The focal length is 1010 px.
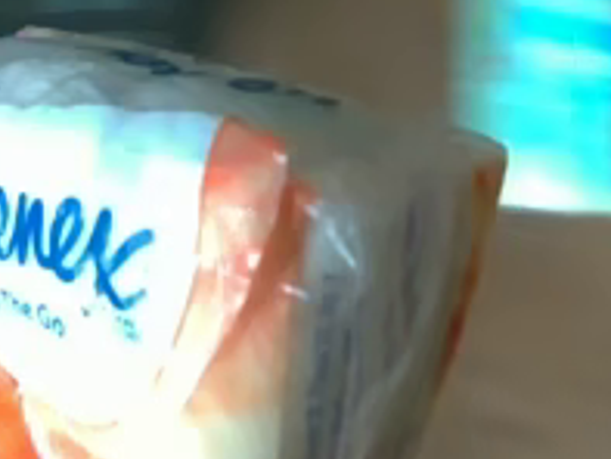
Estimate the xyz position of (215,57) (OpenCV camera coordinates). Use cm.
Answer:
(-4.4, -8.3, 49.8)

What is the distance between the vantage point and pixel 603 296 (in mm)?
269

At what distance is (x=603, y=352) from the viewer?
0.27 m

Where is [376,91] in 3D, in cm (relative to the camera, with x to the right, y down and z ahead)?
(2.6, -5.1, 38.0)

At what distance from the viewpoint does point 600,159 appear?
224 mm

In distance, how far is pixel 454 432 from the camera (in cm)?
33.8

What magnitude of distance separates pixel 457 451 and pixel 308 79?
17.7 centimetres

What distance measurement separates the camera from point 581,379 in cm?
27.7

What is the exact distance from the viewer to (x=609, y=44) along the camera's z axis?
8.62 inches

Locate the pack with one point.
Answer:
(165, 407)

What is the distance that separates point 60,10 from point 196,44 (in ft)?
0.23

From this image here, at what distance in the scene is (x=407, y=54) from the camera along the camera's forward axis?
35.8 centimetres

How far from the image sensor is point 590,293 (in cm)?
27.4
